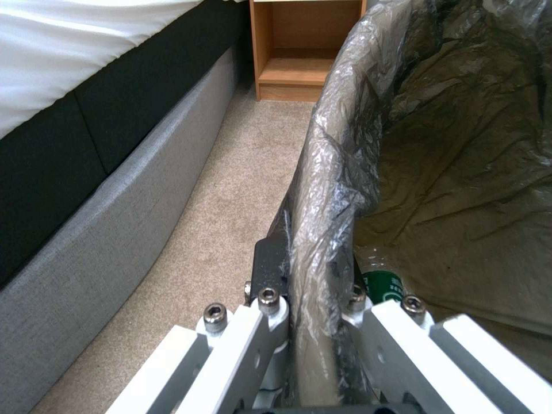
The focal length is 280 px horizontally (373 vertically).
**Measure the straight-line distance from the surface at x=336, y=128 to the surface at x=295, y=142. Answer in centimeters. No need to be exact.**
74 cm

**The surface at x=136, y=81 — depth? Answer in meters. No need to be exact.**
0.53 m

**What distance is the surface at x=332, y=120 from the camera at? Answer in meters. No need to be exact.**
0.13 m

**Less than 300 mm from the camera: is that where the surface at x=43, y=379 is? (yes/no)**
No

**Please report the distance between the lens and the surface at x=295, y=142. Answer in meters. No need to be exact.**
0.85 m

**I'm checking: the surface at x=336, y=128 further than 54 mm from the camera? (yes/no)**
Yes

